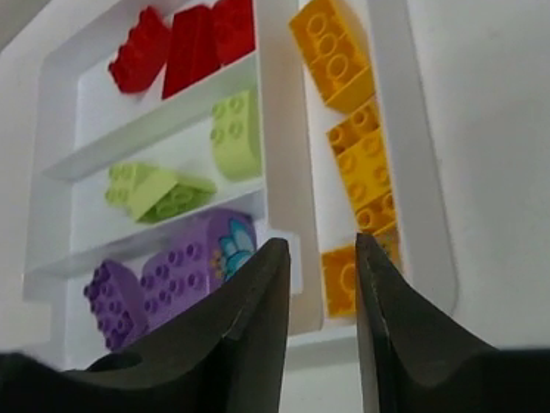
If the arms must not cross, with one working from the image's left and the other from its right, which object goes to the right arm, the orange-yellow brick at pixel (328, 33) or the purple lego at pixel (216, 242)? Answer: The orange-yellow brick.
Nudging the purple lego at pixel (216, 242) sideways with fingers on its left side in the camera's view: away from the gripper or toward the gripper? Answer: Toward the gripper.
